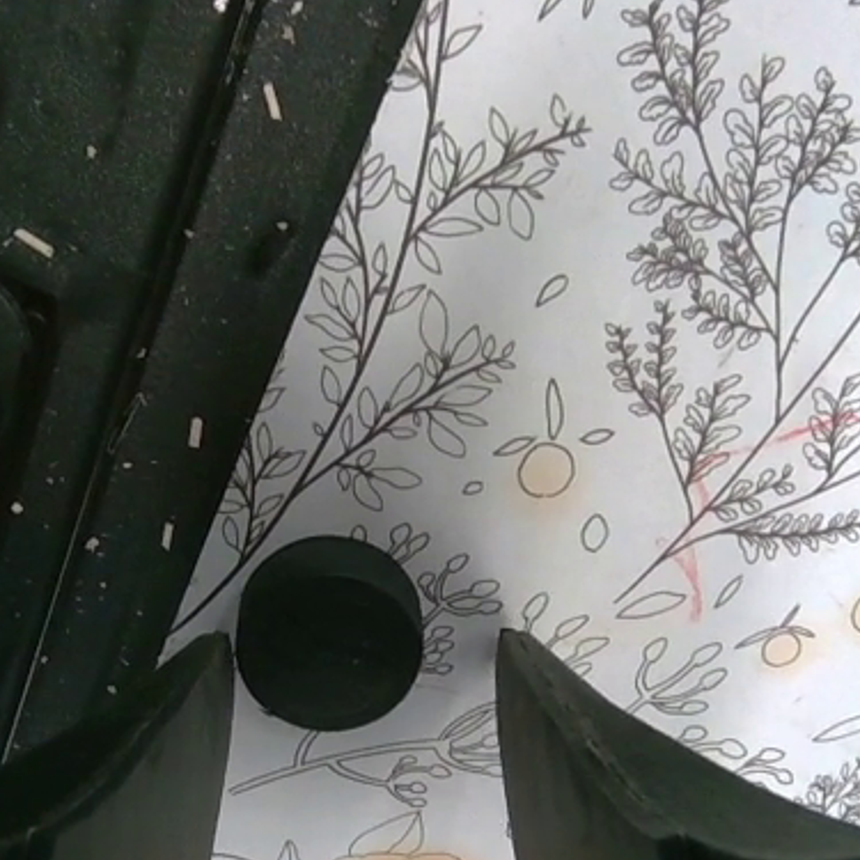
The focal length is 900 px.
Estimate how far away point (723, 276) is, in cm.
13.1
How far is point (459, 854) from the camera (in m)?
0.17
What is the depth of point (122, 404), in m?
0.14
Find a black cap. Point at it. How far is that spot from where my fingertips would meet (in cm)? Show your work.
Where the fingertips would meet: at (363, 644), depth: about 14.9 cm
Black cap: at (329, 643), depth: about 13.9 cm
Forward = object depth - fingertip depth = 13.9 - 14.9 = -1.0 cm
Right of the fingertips: about -0.5 cm
Down from the fingertips: about -0.1 cm
Distance = sqrt(forward^2 + right^2 + down^2) = sqrt((-1.0)^2 + (-0.5)^2 + (-0.1)^2) = 1.1 cm
